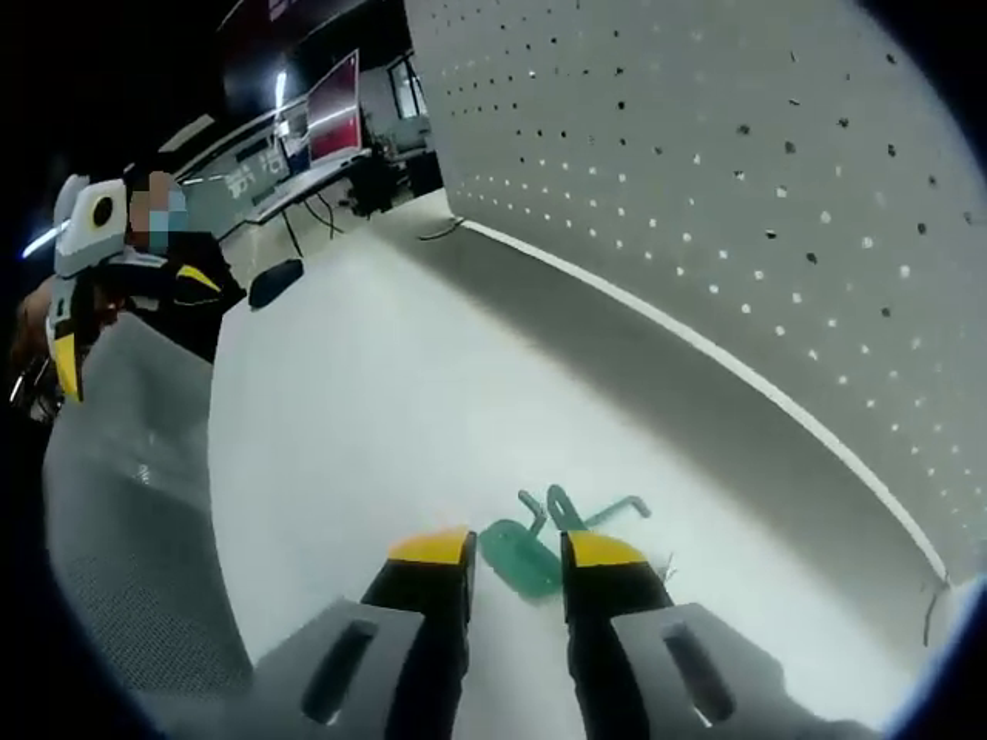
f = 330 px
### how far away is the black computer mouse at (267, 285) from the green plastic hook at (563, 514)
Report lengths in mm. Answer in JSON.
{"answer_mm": 474}

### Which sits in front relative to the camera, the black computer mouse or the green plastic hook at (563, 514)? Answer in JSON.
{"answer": "green plastic hook"}

